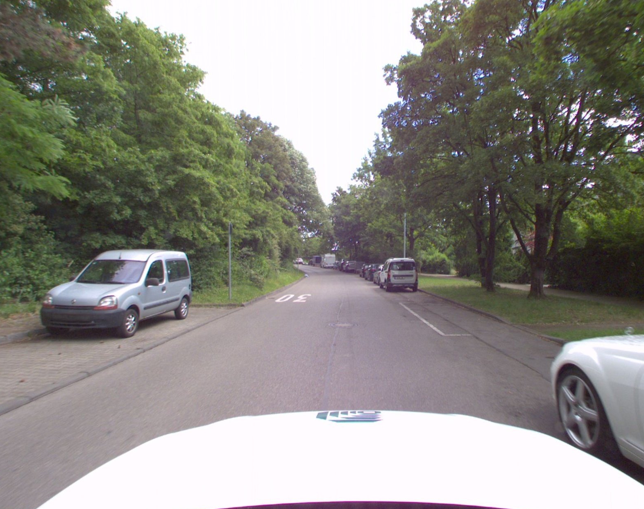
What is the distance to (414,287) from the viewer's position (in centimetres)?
2110

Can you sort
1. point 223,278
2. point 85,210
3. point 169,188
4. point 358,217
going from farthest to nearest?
point 358,217 > point 223,278 > point 169,188 > point 85,210

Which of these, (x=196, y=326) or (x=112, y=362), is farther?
(x=196, y=326)

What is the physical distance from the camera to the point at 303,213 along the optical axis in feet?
177

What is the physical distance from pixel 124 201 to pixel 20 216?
119 inches

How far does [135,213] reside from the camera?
14.3 meters

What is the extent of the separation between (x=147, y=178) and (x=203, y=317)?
216 inches

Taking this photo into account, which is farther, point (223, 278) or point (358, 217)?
point (358, 217)

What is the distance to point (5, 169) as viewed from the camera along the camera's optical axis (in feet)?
32.2

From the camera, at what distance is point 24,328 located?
839 centimetres

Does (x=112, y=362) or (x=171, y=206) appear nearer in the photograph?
(x=112, y=362)

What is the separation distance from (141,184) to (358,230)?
40.5 metres

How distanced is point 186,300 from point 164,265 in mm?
1519

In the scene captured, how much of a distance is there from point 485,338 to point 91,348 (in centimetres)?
732

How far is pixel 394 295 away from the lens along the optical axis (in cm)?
1862

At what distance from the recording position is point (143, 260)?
9.27m

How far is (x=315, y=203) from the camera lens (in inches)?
2062

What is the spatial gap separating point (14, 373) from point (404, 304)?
1143cm

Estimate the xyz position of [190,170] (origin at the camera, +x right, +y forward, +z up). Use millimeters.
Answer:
(-4744, 14832, 3032)

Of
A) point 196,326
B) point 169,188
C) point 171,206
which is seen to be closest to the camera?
point 196,326

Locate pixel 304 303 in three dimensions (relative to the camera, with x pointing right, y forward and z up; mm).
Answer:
(-617, 15099, -1854)

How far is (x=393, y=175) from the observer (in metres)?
16.7

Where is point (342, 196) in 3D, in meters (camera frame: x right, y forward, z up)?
(3.64, 66.50, 9.58)
